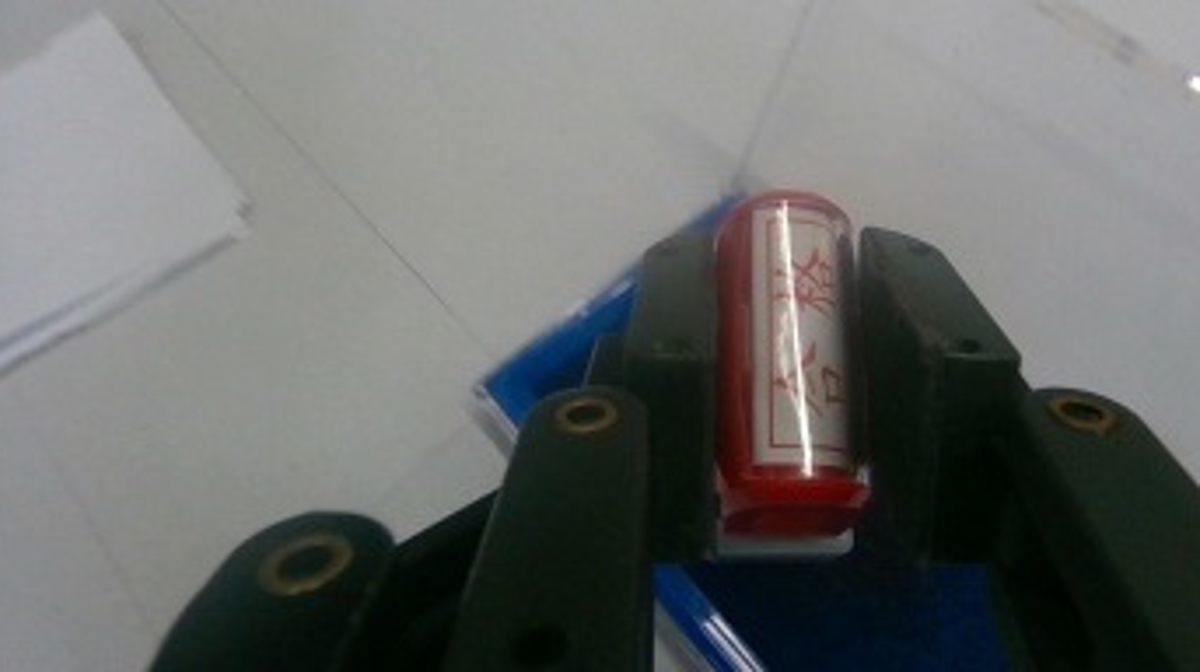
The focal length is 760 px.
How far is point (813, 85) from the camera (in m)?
0.25
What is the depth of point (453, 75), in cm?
24.9
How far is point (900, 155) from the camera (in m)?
0.23
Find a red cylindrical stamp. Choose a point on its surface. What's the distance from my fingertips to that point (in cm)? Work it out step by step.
Where the fingertips would meet: at (778, 309), depth: about 11.2 cm
Red cylindrical stamp: at (795, 488), depth: about 8.9 cm
Forward = object depth - fingertip depth = 8.9 - 11.2 = -2.3 cm
Right of the fingertips: about 0.0 cm
Down from the fingertips: about 1.9 cm
Distance = sqrt(forward^2 + right^2 + down^2) = sqrt((-2.3)^2 + 0.0^2 + 1.9^2) = 3.0 cm
